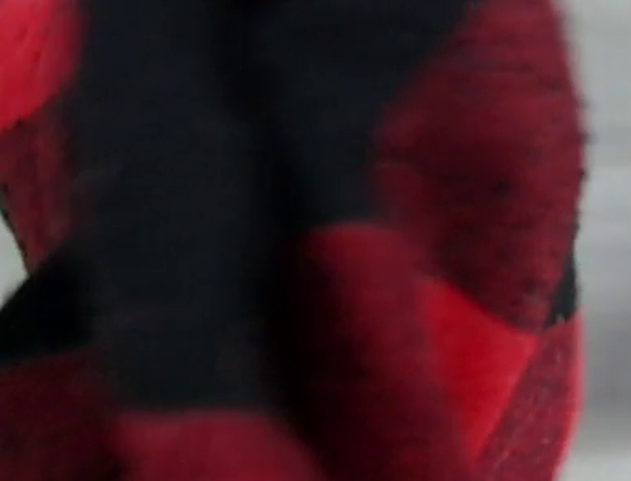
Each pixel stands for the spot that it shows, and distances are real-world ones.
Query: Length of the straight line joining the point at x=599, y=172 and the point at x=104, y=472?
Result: 30.2 cm
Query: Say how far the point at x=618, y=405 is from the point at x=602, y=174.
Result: 11.2 cm
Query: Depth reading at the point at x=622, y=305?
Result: 30.1 cm
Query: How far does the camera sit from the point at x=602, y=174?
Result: 30.8 cm
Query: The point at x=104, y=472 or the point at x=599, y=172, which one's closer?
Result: the point at x=104, y=472
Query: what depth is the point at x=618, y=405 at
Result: 29.4 cm
